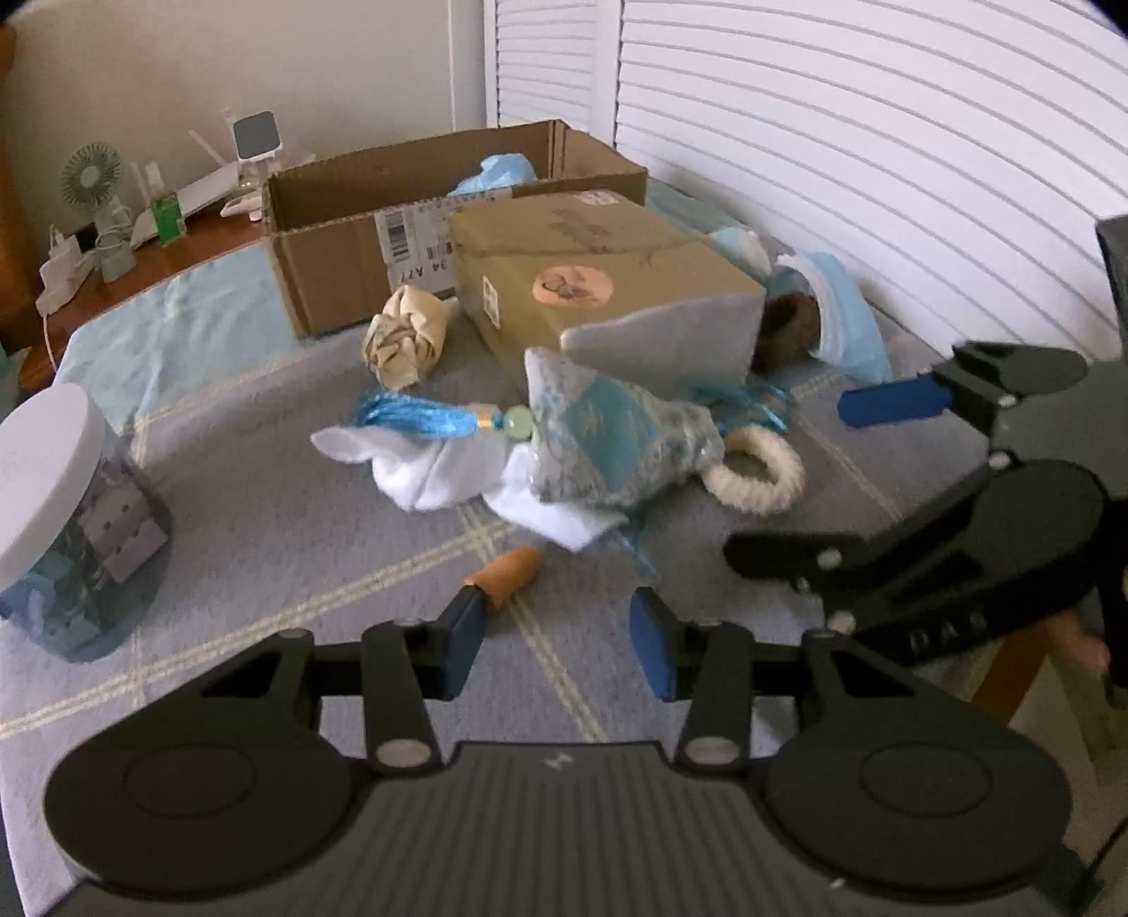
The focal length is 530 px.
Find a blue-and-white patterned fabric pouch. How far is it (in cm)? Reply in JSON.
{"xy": [608, 444], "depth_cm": 16.6}
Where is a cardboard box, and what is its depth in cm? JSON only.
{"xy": [346, 240], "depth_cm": 23.4}
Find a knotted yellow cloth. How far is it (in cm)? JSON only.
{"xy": [405, 338], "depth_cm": 23.1}
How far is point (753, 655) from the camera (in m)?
0.09
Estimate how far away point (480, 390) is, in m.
0.24
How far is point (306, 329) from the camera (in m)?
0.26
